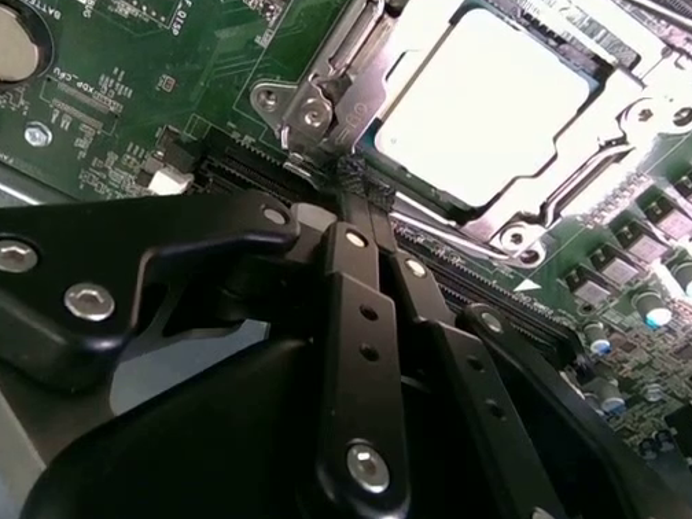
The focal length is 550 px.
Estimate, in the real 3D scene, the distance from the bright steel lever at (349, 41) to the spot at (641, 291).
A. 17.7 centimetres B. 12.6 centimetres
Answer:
B
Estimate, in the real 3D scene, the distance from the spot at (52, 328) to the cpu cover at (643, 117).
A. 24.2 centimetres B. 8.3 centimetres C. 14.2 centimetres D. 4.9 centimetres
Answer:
C
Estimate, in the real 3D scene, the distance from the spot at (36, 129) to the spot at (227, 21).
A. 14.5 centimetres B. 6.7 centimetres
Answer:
B
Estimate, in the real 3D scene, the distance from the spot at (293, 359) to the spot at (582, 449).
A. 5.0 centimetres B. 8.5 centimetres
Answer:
A
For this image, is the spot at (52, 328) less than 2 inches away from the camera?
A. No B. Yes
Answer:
A
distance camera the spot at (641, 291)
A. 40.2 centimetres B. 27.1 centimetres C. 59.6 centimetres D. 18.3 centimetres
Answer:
D
